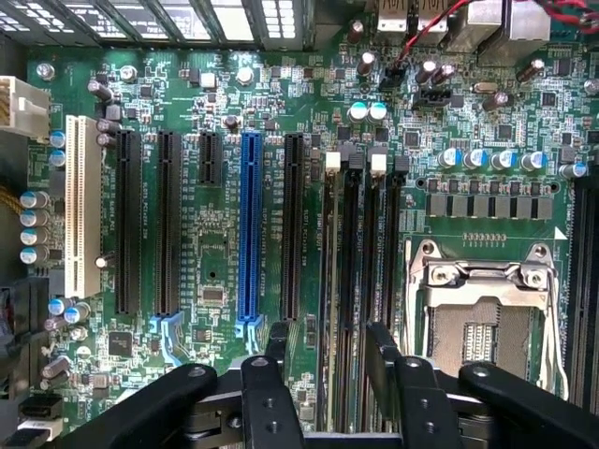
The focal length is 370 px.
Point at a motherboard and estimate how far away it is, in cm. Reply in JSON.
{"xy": [234, 194], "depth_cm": 18.4}
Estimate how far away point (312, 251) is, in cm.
18.4
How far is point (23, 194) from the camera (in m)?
0.176
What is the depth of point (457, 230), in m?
0.182
